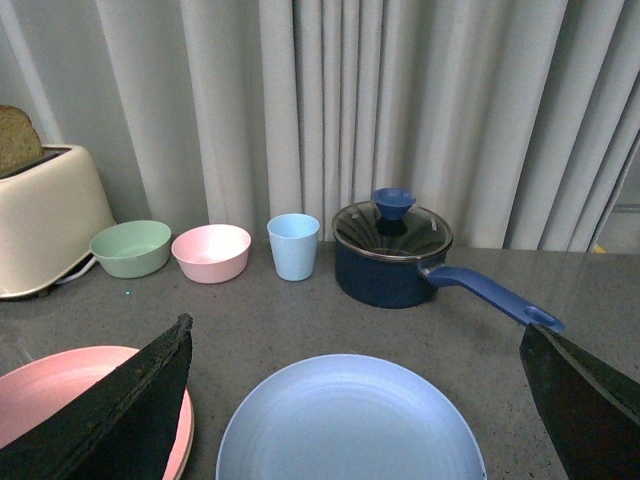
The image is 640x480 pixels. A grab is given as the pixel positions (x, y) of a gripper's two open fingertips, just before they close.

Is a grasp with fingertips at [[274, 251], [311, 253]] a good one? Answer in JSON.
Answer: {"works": false, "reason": "too_narrow"}

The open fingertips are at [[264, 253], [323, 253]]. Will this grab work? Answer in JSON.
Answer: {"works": true}

